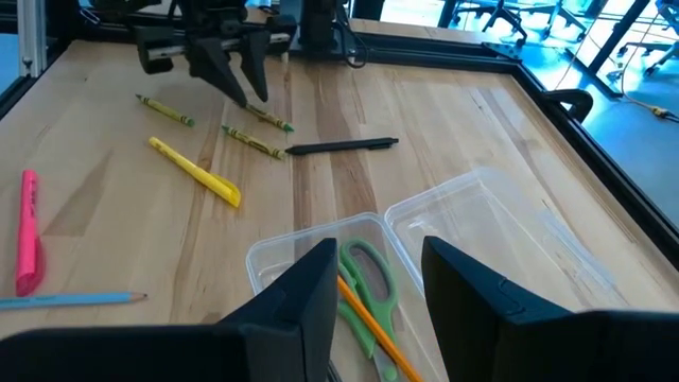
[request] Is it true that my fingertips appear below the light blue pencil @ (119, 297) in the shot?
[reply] No
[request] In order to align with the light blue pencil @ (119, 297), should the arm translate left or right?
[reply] Left
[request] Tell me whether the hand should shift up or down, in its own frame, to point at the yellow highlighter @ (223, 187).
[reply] Down
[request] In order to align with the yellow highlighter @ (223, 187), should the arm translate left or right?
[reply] Left
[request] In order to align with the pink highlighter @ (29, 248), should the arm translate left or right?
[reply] Left
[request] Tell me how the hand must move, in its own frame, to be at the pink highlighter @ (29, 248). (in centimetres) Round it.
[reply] 26 centimetres left; 8 centimetres down; 14 centimetres forward
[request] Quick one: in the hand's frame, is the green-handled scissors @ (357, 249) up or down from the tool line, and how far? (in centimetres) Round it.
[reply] 11 centimetres down
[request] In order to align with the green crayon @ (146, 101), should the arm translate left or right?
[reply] Left
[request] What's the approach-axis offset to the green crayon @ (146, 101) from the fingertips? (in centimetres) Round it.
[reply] Around 34 centimetres
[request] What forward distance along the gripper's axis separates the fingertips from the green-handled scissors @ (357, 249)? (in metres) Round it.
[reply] Around 0.19 metres
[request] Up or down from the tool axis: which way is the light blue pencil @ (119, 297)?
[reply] Down
